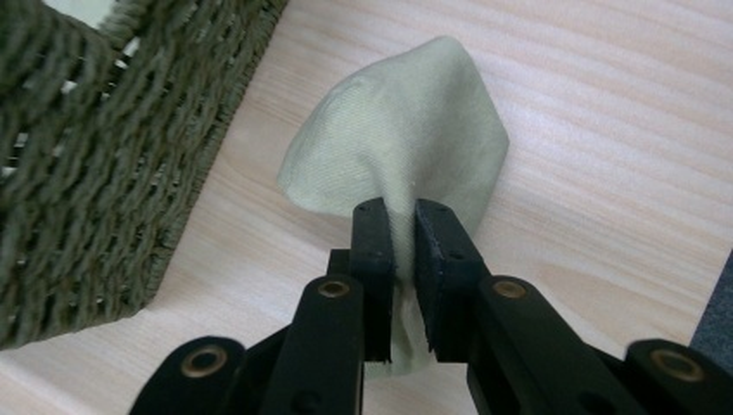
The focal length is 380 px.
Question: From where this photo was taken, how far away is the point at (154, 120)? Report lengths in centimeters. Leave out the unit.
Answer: 12.2

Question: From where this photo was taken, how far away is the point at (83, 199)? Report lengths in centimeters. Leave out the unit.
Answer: 11.0

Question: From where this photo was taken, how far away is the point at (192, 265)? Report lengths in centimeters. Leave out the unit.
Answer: 16.5

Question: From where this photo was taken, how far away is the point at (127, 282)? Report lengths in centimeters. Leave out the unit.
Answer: 14.6

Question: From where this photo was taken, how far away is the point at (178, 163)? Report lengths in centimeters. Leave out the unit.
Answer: 14.4

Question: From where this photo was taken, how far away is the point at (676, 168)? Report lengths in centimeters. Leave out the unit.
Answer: 14.2

